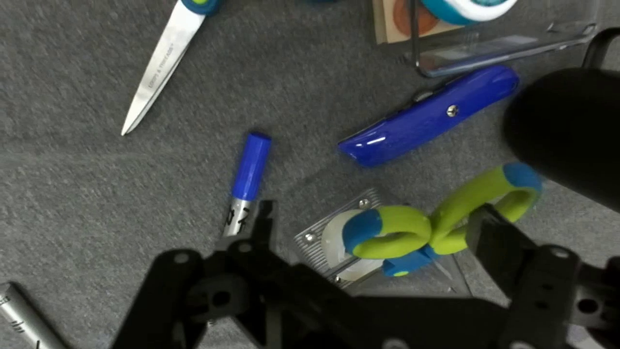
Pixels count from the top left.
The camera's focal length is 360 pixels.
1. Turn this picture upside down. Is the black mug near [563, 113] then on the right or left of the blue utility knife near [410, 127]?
Left
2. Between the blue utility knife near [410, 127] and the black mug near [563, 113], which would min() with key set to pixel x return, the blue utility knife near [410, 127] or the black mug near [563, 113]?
The blue utility knife
